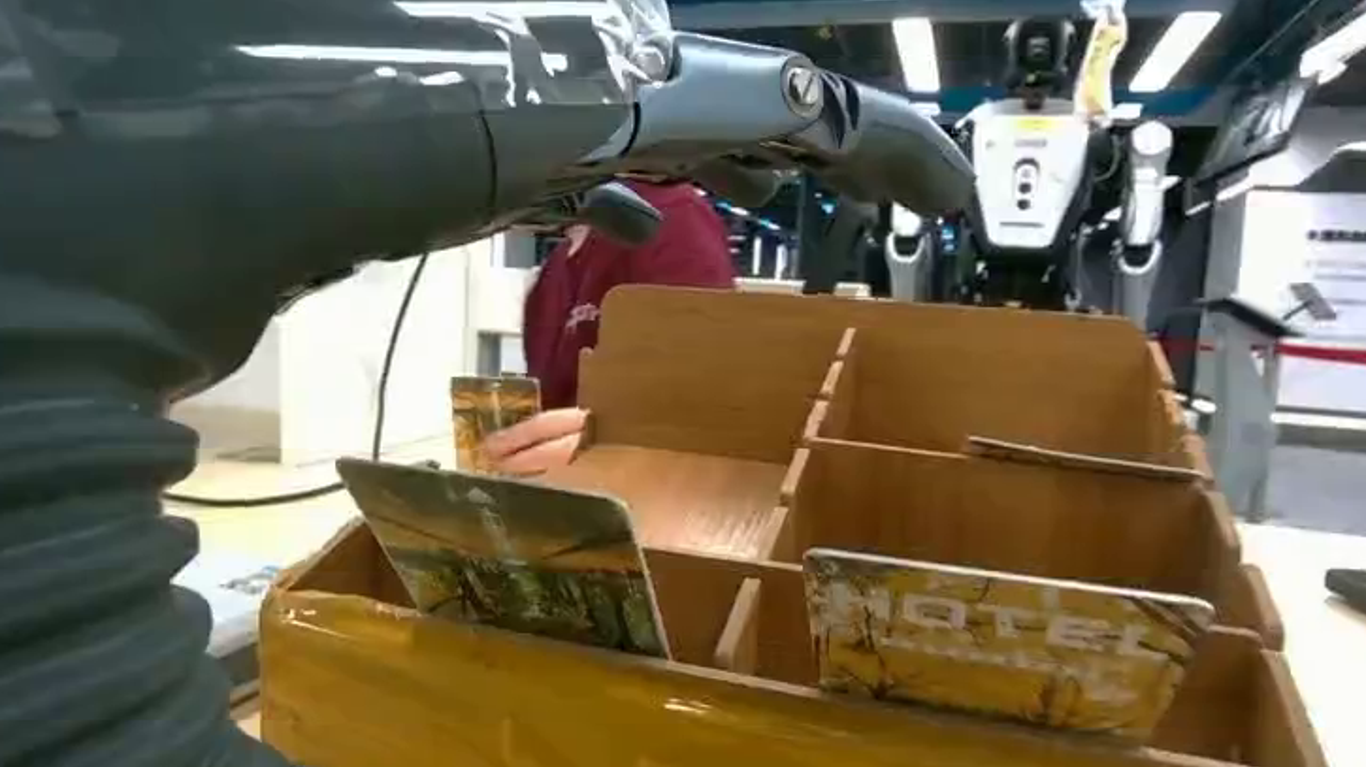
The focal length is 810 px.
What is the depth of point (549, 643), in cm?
15.6
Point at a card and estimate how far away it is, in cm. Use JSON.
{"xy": [1056, 652], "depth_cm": 11.7}
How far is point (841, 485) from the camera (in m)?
0.218
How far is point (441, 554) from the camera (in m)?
0.150
